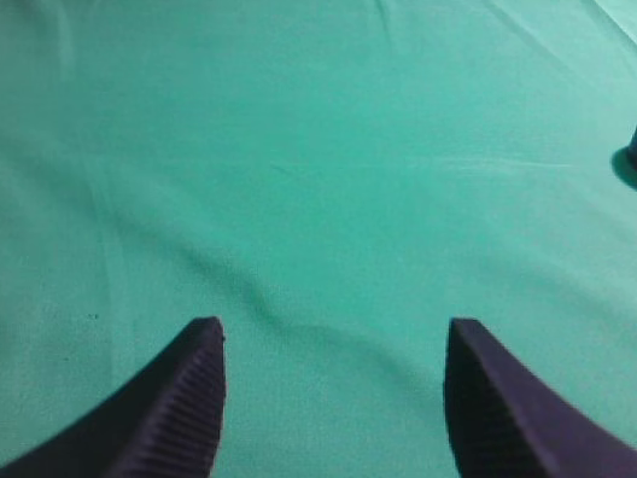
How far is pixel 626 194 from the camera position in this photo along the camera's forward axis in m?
0.330

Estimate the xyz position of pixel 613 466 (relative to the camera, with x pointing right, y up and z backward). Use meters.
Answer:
(0.035, -0.027, -0.072)

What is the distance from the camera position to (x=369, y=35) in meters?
0.471

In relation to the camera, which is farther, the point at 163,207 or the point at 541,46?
the point at 541,46

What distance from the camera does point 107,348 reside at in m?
0.246

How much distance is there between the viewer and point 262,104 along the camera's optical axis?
0.390 metres

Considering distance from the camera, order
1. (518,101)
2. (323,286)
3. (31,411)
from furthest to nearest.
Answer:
1. (518,101)
2. (323,286)
3. (31,411)

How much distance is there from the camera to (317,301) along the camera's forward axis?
26.8 centimetres

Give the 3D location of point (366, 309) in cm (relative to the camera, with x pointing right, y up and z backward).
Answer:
(2.1, -3.1, -26.5)

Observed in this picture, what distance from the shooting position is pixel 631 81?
429mm

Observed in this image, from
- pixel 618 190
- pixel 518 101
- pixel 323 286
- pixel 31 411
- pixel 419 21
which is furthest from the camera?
pixel 419 21

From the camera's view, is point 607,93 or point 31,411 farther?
point 607,93

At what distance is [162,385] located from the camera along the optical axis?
0.092 m

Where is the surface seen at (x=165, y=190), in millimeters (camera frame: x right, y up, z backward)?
(-82, 27, -322)

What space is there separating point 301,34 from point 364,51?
57 mm

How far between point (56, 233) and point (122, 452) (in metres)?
0.243

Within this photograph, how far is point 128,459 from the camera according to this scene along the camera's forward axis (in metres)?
0.074

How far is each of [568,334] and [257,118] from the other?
0.223 metres

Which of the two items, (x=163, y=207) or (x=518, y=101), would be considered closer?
(x=163, y=207)

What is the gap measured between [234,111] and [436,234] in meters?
0.162

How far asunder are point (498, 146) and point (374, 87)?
0.100m

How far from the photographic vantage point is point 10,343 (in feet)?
0.809
